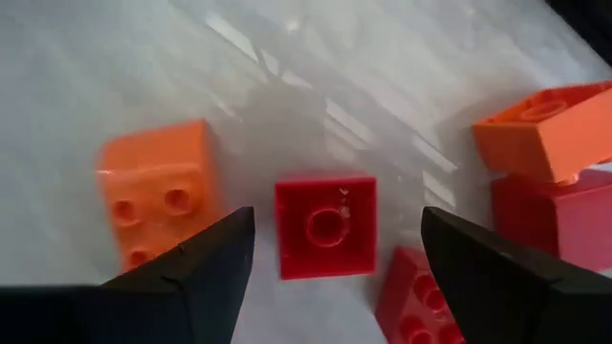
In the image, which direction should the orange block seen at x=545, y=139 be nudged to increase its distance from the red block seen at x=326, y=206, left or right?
Right.
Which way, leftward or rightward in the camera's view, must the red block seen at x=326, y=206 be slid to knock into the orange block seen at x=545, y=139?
Rightward.
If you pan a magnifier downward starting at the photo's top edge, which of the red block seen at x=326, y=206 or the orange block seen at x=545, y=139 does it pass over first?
The orange block.
